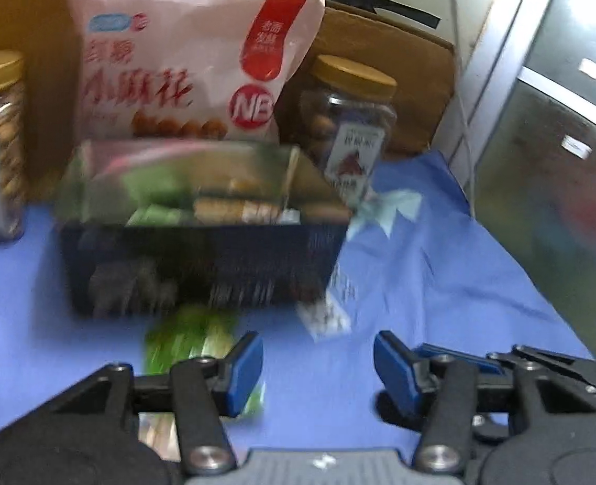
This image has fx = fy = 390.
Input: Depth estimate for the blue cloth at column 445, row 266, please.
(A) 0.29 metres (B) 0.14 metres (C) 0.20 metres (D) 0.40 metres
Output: (D) 0.40 metres
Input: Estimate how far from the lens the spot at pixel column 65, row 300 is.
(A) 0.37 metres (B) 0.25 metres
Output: (B) 0.25 metres
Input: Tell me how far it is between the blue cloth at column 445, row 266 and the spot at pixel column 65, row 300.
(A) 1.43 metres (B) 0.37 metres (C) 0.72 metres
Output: (B) 0.37 metres
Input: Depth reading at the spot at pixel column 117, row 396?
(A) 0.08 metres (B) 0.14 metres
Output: (A) 0.08 metres
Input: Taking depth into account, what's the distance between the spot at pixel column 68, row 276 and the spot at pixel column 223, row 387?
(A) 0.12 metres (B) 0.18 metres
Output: (B) 0.18 metres
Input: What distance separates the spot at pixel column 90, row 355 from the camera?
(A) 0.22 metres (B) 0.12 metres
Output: (A) 0.22 metres
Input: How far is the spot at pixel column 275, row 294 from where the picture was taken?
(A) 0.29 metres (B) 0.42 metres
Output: (A) 0.29 metres
